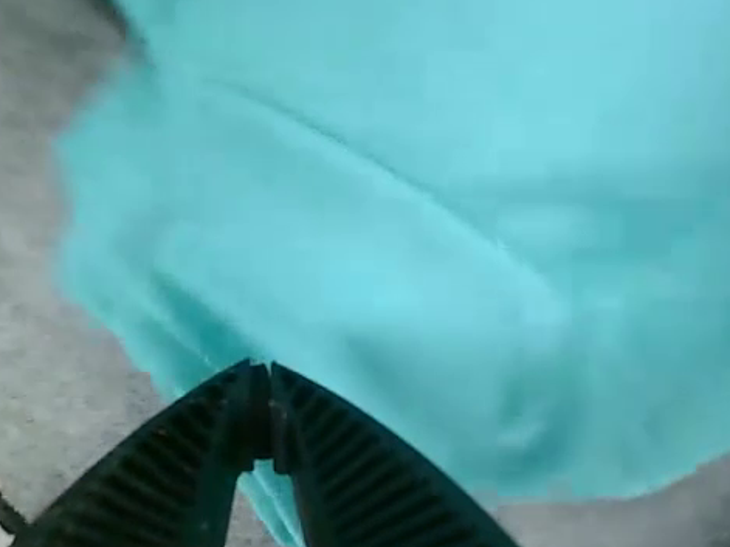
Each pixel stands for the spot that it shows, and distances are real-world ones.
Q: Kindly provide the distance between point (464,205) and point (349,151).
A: Straight line: 25 mm.
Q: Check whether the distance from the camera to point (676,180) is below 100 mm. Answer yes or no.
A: No.
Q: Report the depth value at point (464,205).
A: Estimated at 141 mm.
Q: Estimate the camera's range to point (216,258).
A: Somewhere near 150 mm.
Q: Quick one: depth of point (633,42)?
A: Its depth is about 128 mm.
